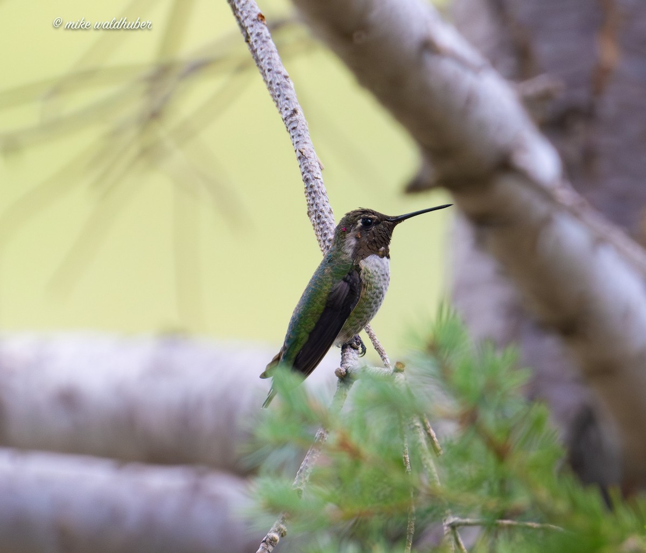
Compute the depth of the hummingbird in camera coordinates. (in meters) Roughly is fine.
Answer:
0.32 m.
